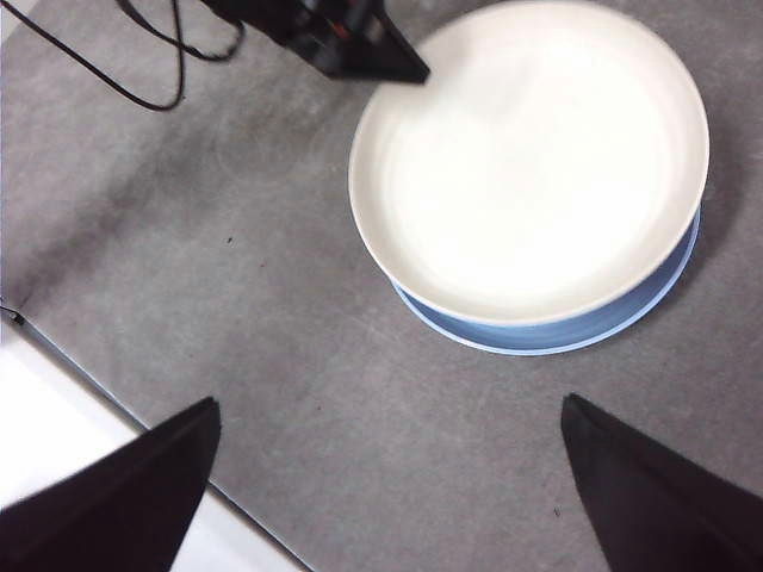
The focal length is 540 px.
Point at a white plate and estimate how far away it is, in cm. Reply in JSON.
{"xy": [522, 185], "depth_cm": 34.1}
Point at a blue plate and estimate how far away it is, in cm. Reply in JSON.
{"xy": [576, 333], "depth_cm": 31.6}
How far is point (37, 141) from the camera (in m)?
0.571
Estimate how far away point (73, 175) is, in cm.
53.2
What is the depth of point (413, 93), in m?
0.359
